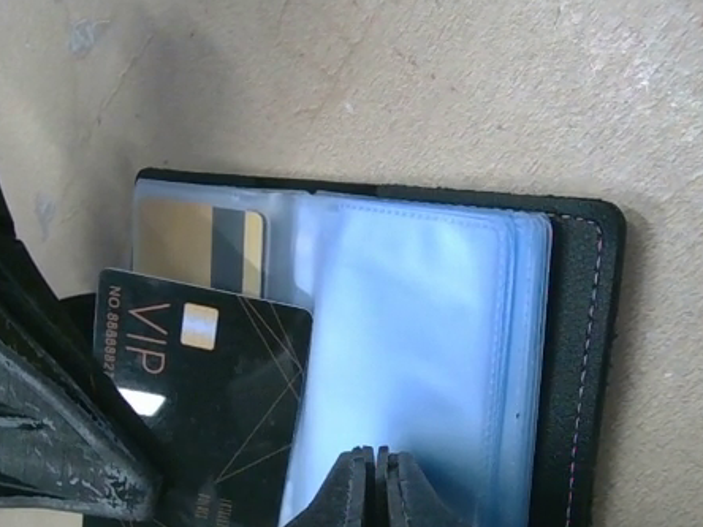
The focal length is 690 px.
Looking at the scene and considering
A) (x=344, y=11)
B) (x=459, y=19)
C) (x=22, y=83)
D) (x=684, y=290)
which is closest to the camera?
(x=684, y=290)

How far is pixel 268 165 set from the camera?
18.8cm

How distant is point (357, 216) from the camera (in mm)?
156

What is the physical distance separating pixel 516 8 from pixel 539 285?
0.182ft

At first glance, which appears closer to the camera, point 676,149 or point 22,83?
point 676,149

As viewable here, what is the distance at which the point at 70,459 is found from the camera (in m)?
0.172

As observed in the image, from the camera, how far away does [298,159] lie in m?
0.180

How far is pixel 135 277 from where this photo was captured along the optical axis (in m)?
0.183

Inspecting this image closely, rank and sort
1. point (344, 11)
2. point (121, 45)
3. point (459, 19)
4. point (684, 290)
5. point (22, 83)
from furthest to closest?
point (22, 83) → point (121, 45) → point (344, 11) → point (459, 19) → point (684, 290)

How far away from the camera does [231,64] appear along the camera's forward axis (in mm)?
197

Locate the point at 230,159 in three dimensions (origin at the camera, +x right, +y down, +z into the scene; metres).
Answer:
(-0.034, -0.029, 0.199)

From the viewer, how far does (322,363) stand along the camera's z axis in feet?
0.543

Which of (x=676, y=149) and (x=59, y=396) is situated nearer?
(x=676, y=149)

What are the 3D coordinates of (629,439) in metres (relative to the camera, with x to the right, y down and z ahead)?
(0.052, 0.033, 0.123)

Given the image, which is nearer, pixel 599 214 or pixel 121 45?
pixel 599 214

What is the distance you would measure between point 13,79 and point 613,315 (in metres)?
0.264

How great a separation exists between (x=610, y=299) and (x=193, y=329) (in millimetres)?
107

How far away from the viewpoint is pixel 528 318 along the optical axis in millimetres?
130

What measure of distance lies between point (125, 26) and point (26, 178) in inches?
3.55

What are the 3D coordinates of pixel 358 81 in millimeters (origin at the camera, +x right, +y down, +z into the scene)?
(2, -43, 166)

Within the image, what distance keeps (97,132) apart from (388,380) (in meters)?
0.153

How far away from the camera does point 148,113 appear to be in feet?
0.741

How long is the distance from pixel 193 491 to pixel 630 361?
0.121m
